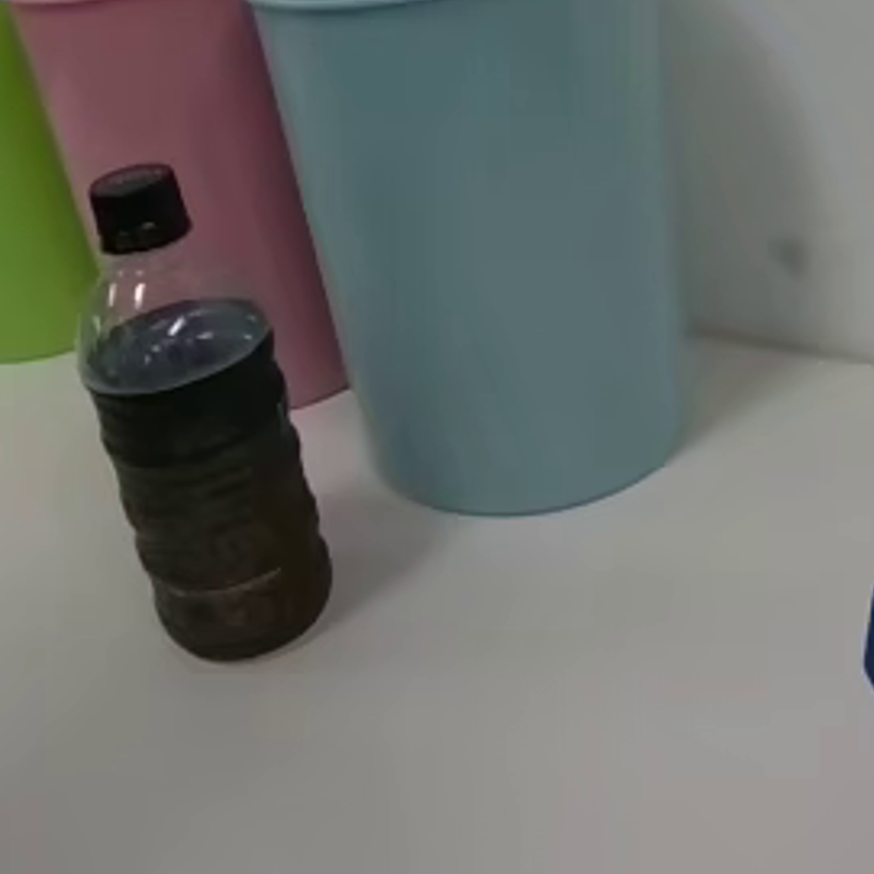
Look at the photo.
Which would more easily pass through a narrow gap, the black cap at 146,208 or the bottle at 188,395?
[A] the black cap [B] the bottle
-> [A] the black cap
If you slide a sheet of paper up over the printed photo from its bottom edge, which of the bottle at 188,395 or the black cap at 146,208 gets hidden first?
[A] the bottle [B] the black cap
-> [A] the bottle
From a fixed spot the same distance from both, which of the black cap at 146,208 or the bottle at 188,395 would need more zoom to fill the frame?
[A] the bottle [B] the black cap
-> [B] the black cap
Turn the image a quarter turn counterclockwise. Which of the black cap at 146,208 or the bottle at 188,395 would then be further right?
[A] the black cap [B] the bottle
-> [B] the bottle
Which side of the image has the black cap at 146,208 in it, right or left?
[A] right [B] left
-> [B] left
